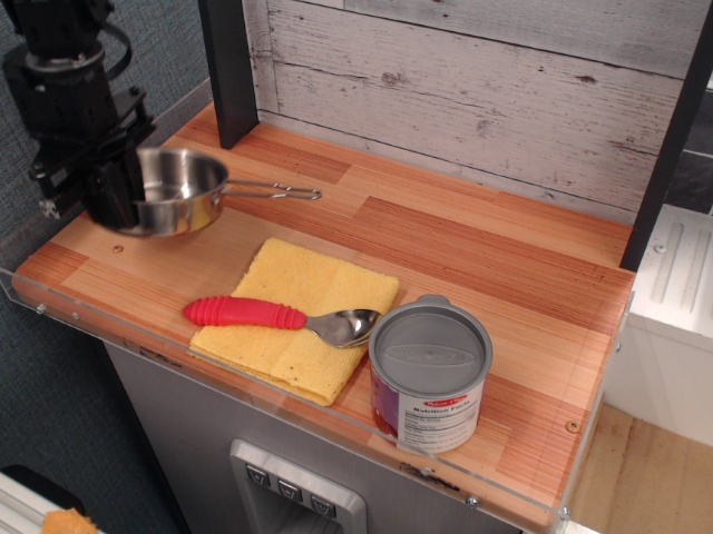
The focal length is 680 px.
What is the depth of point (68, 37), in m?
0.343
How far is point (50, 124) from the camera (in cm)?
37.7
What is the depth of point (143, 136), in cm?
42.8
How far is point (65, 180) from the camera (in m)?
0.380
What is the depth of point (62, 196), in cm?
37.0
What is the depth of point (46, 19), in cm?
33.7
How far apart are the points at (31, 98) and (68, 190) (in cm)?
5.3
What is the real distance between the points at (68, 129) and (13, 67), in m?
0.040
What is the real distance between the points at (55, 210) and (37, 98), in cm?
6.2
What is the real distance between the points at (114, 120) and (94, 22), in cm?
5.8
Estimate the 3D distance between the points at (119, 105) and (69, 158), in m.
0.059
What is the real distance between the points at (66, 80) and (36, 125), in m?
0.044
